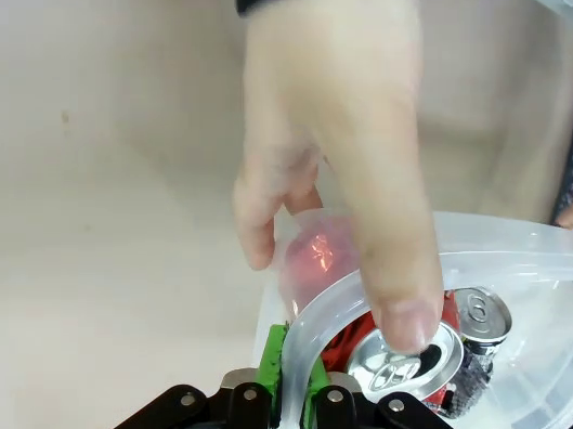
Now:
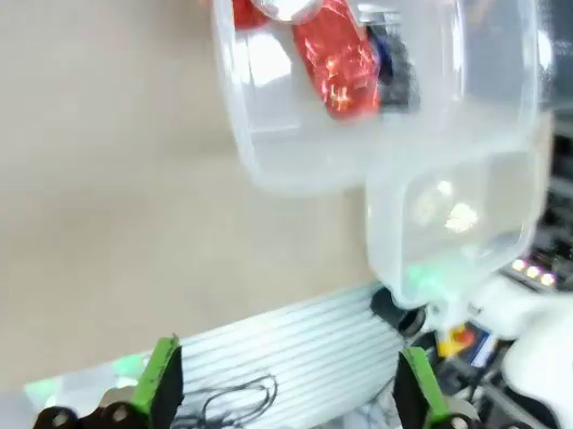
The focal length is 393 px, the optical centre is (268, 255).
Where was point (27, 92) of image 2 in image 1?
[6, 204]
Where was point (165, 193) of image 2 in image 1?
[169, 339]
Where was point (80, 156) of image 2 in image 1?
[72, 289]
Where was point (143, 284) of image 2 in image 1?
[132, 407]
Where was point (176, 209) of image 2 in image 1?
[179, 355]
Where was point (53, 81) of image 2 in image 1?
[40, 197]
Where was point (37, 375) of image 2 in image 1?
out of view
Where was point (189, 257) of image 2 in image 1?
hidden
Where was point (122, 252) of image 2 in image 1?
[113, 381]
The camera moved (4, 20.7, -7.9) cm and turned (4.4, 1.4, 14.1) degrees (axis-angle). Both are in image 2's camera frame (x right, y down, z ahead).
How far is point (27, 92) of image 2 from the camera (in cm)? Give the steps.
Same point in image 1: (6, 204)
Lens distortion: too large to triangulate
Depth by eye ~ 34.0 cm
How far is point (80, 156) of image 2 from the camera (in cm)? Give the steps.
Same point in image 1: (72, 289)
Lens distortion: too large to triangulate
Depth by eye ~ 39.1 cm
